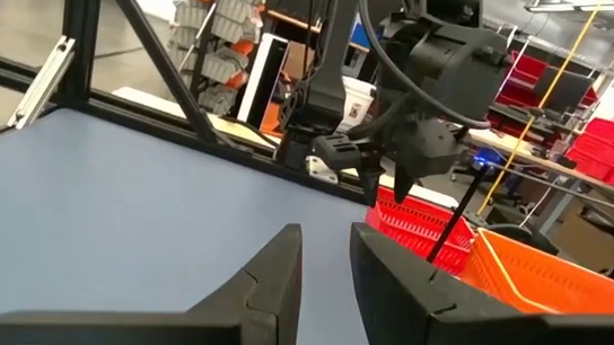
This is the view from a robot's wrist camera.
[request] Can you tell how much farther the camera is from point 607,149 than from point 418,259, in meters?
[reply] 2.29
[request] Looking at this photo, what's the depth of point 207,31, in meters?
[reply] 2.48
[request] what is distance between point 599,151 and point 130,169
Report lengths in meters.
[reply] 2.86
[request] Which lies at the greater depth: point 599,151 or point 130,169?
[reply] point 599,151
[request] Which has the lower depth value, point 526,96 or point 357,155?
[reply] point 357,155
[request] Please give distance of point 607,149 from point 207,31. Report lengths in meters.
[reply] 2.72
